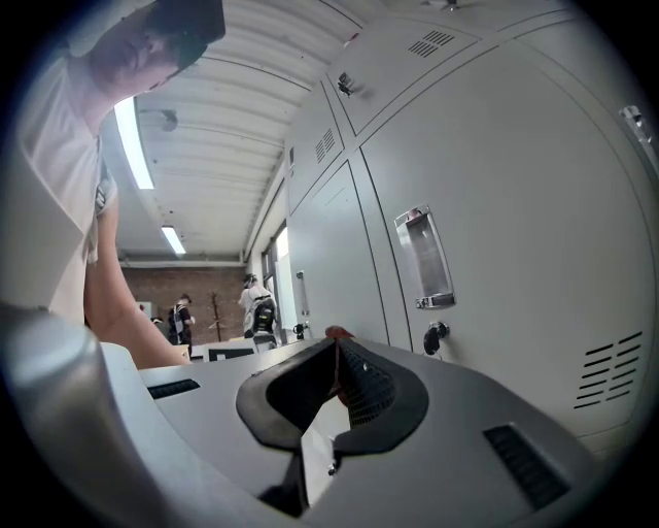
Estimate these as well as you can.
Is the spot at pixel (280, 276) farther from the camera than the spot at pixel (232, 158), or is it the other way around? spot at pixel (280, 276)
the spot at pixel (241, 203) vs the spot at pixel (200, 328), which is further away spot at pixel (200, 328)
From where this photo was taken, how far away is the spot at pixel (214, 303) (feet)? 10.4
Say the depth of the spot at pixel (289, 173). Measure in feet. 1.5
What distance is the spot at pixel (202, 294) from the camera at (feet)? 10.1
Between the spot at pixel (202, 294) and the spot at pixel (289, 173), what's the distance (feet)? 13.6
